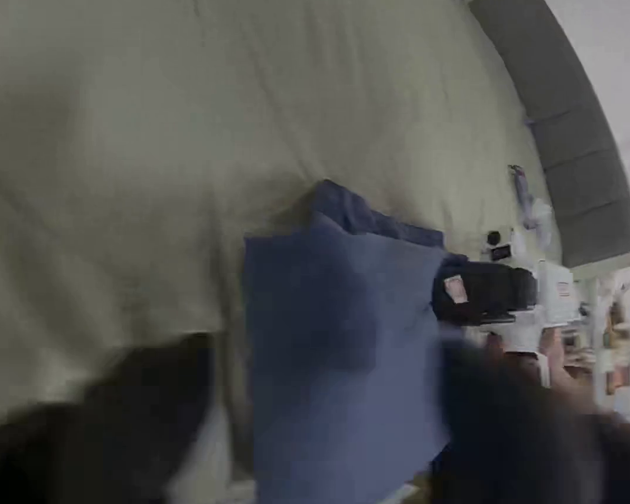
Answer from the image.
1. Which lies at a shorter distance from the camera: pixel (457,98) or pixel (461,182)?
pixel (461,182)
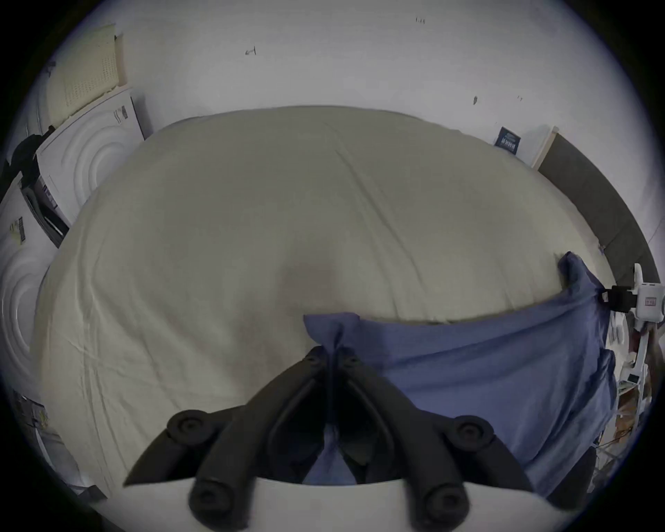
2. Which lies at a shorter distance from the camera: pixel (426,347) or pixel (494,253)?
pixel (426,347)
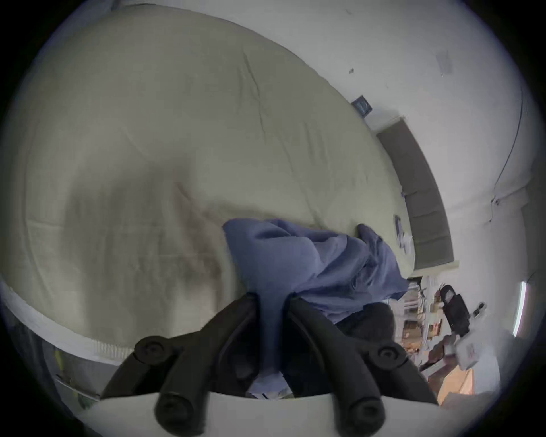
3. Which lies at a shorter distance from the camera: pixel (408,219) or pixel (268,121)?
pixel (268,121)
